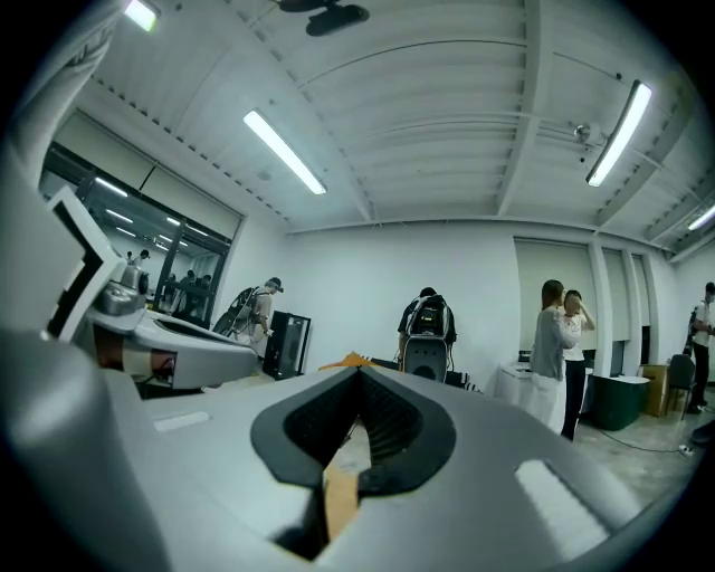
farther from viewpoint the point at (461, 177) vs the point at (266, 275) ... The point at (266, 275).
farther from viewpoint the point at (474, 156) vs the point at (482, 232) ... The point at (482, 232).
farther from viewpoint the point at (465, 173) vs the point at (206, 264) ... The point at (206, 264).
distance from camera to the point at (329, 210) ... 2.83 m.
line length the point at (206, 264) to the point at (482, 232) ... 4.46 m.
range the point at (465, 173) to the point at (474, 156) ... 0.25 m.
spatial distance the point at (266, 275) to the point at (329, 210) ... 1.76 m.
